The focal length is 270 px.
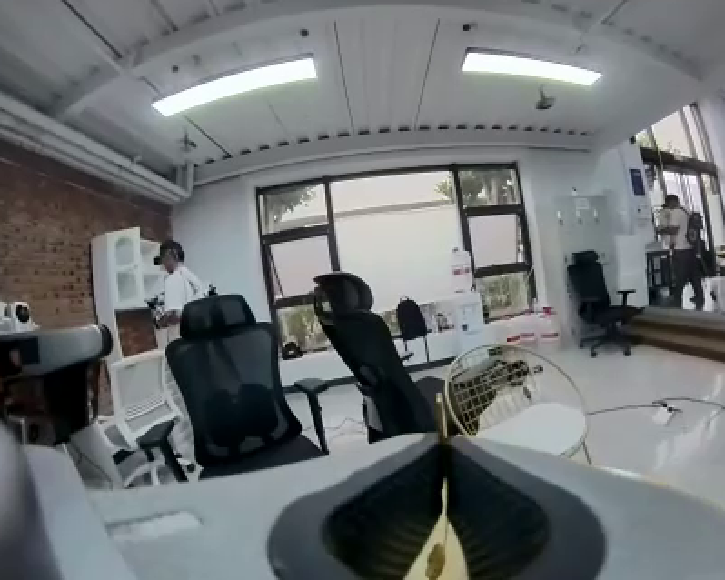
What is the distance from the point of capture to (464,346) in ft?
9.892

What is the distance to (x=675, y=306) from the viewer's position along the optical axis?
2.445 metres

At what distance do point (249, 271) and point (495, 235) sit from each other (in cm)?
349.4

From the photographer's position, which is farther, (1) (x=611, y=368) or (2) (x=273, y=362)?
(1) (x=611, y=368)

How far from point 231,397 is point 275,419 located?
23.3 centimetres

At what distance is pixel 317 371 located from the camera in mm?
3616

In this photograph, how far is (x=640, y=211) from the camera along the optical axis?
3088 mm

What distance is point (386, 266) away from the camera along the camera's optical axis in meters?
3.774

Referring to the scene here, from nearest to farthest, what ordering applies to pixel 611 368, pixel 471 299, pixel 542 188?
1. pixel 611 368
2. pixel 471 299
3. pixel 542 188

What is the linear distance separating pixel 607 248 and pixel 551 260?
85.6 centimetres

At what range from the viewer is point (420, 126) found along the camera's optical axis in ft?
10.516

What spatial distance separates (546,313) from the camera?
9.540 ft

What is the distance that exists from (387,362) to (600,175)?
4810 mm

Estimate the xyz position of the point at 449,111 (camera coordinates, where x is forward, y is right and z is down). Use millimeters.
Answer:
(2871, 937, -2165)

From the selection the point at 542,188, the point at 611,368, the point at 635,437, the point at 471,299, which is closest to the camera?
the point at 635,437

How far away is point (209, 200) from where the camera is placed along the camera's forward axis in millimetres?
3763

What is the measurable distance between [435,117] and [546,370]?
3.221 metres

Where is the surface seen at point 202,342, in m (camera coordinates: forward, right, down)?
(1.303, -0.782, 0.243)

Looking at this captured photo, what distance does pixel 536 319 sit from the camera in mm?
2956

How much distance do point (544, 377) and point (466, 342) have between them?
1.001 meters

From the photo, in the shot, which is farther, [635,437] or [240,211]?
[240,211]

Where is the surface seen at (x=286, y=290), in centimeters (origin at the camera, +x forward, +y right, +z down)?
(393.6, -106.8, -0.3)

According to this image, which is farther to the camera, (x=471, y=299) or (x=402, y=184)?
(x=402, y=184)
